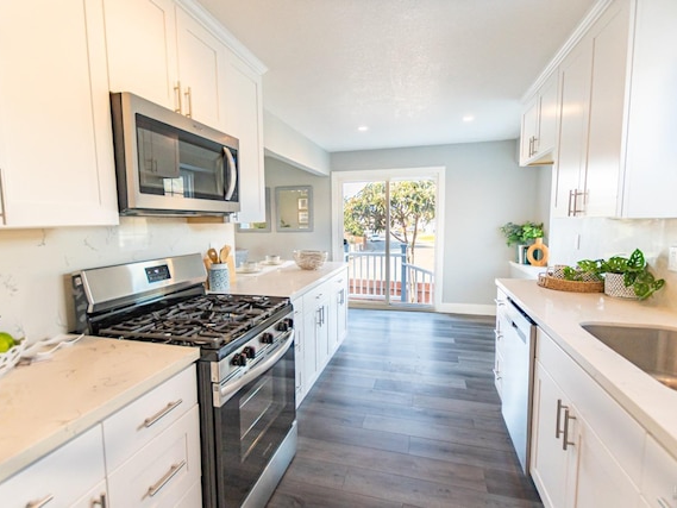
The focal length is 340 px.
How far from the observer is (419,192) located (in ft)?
16.6

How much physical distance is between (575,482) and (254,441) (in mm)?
1269

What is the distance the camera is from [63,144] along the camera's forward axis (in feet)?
3.66

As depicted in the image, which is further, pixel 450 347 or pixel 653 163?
pixel 450 347

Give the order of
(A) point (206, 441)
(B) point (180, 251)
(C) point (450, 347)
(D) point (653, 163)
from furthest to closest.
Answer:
(C) point (450, 347)
(B) point (180, 251)
(D) point (653, 163)
(A) point (206, 441)

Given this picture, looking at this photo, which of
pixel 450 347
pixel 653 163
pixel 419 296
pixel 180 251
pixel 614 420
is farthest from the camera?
pixel 419 296

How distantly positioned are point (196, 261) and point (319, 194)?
3.45 metres

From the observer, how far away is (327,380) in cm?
289

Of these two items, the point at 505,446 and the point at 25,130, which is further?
the point at 505,446

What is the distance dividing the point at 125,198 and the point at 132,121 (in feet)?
0.97

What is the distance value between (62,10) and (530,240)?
186 inches

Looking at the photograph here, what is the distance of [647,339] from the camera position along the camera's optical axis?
1449 mm

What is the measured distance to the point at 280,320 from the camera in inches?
68.4

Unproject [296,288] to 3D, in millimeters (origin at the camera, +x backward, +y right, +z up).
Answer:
(-2235, -280, -229)

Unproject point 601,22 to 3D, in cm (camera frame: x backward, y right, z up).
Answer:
(-171, 133, 117)

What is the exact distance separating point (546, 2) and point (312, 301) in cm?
219

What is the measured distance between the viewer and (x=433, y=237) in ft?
16.5

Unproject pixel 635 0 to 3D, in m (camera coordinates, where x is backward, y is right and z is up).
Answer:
(-1.45, 1.27, 1.08)

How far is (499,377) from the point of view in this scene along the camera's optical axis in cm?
244

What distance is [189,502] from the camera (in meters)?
1.19

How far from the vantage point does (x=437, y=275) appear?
16.3 feet

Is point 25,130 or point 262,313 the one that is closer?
point 25,130

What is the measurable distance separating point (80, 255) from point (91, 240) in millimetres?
83
